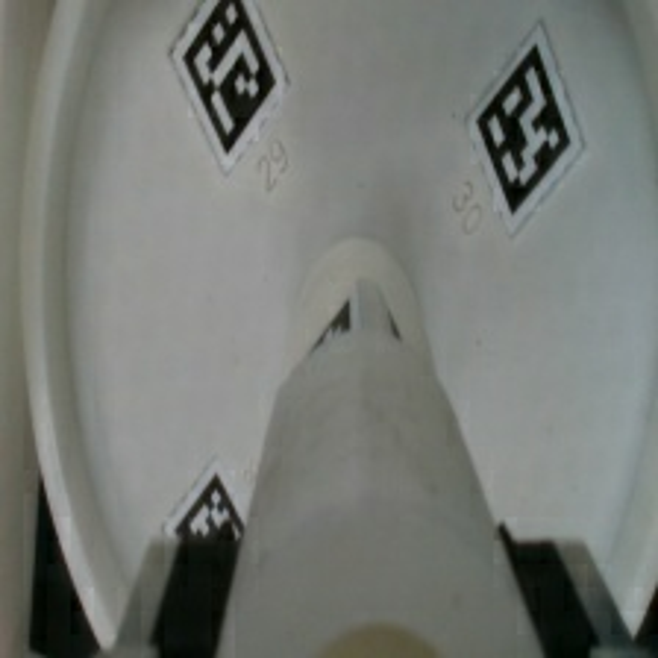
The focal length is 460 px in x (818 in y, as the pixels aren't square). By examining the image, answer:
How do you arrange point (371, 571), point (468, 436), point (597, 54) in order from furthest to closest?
point (468, 436)
point (597, 54)
point (371, 571)

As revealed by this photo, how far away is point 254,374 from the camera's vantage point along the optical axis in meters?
0.154

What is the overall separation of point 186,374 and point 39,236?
0.048 meters

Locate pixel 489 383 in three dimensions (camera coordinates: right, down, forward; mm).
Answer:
(51, 11, 152)

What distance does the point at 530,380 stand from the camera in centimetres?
15.1

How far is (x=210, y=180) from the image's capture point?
144 millimetres

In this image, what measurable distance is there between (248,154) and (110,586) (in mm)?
96

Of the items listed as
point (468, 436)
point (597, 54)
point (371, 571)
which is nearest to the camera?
point (371, 571)

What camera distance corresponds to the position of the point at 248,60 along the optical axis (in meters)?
0.138

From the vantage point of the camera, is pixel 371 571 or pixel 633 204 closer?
pixel 371 571

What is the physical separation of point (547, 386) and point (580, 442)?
0.052 ft

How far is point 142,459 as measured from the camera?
6.27 inches

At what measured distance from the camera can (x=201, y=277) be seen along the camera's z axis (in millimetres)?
149

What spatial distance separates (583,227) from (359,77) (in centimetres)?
7.3

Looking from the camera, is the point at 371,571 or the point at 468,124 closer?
the point at 371,571

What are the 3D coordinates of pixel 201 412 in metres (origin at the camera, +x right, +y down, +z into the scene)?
(-0.045, 0.017, 0.156)

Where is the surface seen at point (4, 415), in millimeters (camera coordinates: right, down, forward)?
(-100, 16, 141)

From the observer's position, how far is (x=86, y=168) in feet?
0.470

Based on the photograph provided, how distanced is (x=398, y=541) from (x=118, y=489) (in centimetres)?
13.0

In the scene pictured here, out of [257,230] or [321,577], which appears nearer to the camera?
[321,577]

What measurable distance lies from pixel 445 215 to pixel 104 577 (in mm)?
132

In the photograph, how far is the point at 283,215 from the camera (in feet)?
0.476

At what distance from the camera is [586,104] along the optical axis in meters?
0.137
